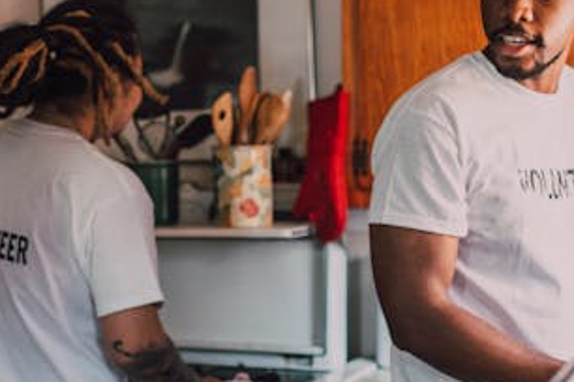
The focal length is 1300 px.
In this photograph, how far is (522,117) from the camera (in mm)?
1958

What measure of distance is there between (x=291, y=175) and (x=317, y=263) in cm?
32

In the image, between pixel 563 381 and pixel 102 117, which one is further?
pixel 102 117

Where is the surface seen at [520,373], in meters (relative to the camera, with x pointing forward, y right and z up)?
(1.70, 0.30, -0.24)

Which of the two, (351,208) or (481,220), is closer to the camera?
(481,220)

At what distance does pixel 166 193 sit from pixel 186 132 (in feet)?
0.64

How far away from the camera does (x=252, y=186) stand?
9.91 feet

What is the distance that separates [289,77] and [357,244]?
45cm

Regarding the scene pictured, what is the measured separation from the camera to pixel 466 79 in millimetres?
1947

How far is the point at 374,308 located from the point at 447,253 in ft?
4.61

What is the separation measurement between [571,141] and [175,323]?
1.37 meters

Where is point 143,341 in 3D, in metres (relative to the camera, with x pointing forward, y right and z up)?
(2.18, -0.24, -0.25)

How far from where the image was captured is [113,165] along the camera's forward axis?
2.19m

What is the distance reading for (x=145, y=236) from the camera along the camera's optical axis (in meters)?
2.20

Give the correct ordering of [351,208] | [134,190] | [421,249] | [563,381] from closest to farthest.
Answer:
[563,381] < [421,249] < [134,190] < [351,208]

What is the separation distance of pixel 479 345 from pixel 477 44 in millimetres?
1217

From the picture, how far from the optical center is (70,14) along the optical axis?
7.48 ft

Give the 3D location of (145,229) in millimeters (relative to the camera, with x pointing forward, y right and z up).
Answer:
(2201, -240, -65)

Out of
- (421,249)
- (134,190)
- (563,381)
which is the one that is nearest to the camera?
(563,381)

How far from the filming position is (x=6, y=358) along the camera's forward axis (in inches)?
86.2

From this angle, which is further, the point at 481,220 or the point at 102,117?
the point at 102,117

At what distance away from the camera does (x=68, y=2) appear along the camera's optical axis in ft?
7.66

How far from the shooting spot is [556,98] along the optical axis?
2031 millimetres
